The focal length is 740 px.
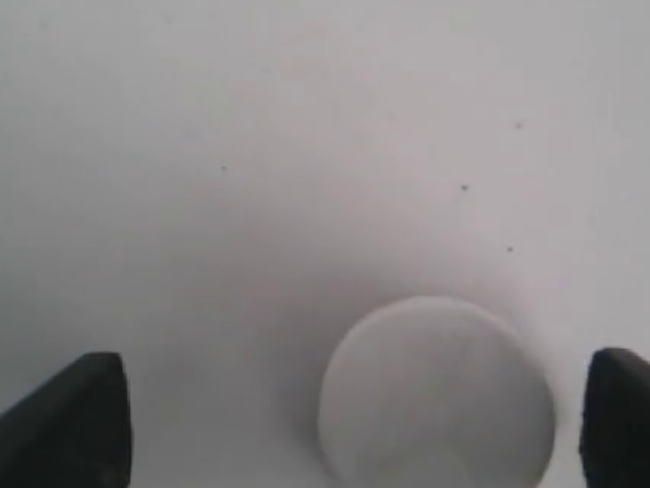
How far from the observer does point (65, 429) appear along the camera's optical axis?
9.8cm

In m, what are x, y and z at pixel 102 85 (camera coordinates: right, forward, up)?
(-0.045, 0.153, 0.032)

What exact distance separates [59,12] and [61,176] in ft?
0.115

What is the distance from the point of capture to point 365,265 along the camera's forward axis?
14.4 cm

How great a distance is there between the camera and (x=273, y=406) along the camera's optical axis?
0.466ft

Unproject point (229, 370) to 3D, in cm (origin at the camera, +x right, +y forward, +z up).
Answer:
(-1.8, 14.3, -2.4)

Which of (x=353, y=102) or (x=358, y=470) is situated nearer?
(x=358, y=470)

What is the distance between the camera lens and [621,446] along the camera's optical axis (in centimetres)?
10.6

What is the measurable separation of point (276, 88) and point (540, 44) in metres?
0.054

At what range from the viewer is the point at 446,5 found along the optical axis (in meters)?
0.150

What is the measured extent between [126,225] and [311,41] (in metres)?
0.052

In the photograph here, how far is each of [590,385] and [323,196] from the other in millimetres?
60

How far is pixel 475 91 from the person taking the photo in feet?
0.484

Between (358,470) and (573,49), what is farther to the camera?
(573,49)

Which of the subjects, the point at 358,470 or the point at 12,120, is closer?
the point at 358,470

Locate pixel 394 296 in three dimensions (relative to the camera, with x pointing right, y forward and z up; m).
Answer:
(0.013, 0.143, -0.010)

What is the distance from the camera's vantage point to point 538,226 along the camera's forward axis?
143mm

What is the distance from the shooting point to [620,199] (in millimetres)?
142

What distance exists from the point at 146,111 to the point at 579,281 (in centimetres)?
9.2

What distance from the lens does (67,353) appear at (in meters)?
0.146

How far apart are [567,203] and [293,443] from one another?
0.226 ft
